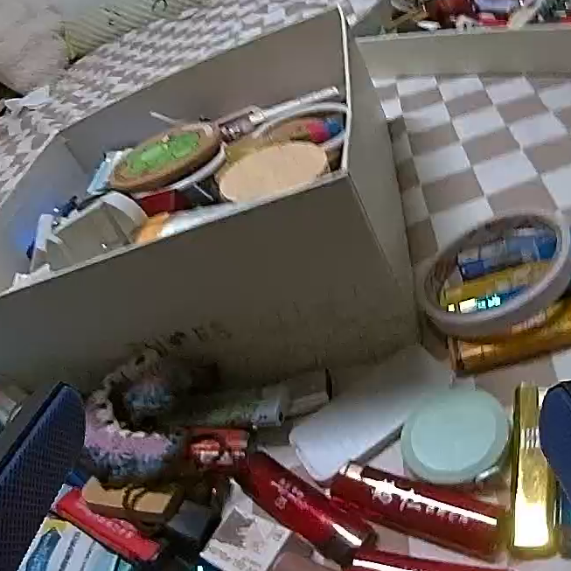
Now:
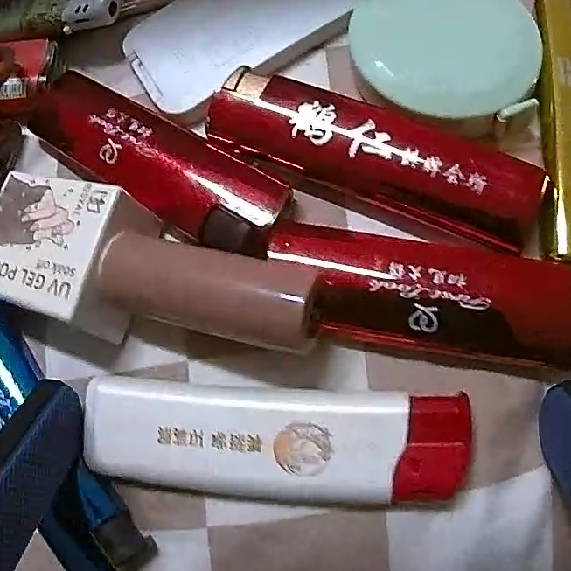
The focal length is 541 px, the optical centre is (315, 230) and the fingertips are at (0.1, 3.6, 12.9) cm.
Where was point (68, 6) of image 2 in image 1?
[255, 414]
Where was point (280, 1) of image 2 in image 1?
[375, 410]
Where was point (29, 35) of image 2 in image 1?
[232, 427]
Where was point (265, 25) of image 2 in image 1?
[367, 425]
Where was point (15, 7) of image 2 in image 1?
[221, 409]
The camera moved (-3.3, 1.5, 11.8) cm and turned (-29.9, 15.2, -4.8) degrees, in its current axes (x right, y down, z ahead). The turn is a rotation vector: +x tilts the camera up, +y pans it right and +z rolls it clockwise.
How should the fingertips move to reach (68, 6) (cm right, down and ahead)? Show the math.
Same point in image 1: (255, 414)
Lens distortion: too large to triangulate
Depth ≈ 15.0 cm
Right of the camera ≈ -7.9 cm
Down from the camera ≈ -7.2 cm
From the fingertips = (right, down, depth) - fingertips = (-7.9, -7.2, 15.0) - (0.1, 3.6, 12.9) = (-8.0, -10.8, 2.1) cm
Between the fingers? no
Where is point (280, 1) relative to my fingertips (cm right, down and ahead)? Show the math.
Same point in image 1: (375, 410)
Lens distortion: too large to triangulate
Depth ≈ 14.1 cm
Right of the camera ≈ -1.0 cm
Down from the camera ≈ -6.4 cm
From the fingertips = (right, down, depth) - fingertips = (-1.0, -6.4, 14.1) - (0.1, 3.6, 12.9) = (-1.1, -10.0, 1.2) cm
Between the fingers? no
